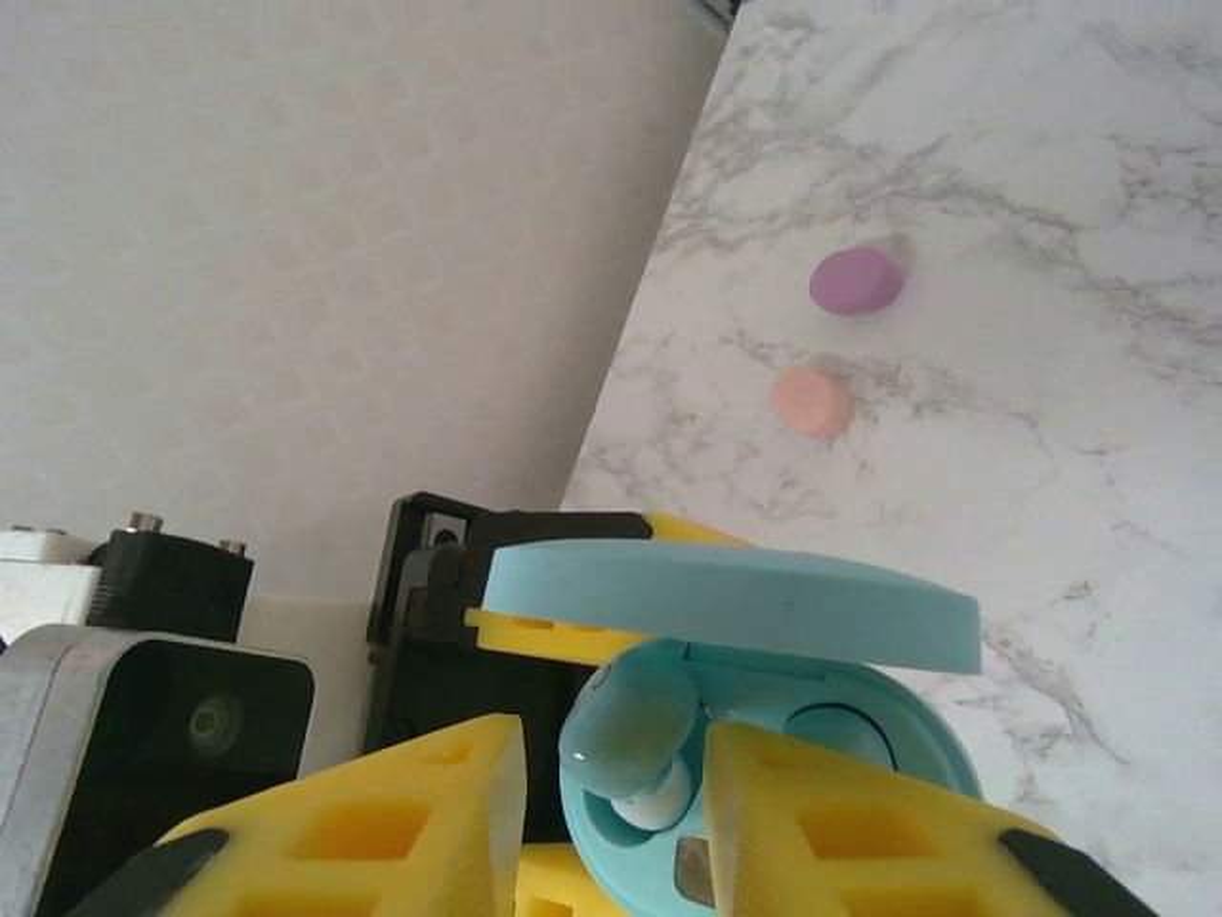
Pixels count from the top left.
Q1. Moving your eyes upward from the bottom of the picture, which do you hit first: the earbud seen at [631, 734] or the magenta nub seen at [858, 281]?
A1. The earbud

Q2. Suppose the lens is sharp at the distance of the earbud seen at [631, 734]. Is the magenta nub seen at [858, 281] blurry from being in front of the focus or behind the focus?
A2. Behind the focus

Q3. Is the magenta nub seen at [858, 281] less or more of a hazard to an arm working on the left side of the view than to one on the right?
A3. Less

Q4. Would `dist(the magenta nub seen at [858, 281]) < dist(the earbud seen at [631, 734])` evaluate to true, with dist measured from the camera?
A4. No

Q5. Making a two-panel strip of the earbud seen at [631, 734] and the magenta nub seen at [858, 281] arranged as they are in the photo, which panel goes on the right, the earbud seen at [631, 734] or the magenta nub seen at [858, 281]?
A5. The magenta nub

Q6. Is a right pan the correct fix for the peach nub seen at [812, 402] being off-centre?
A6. Yes

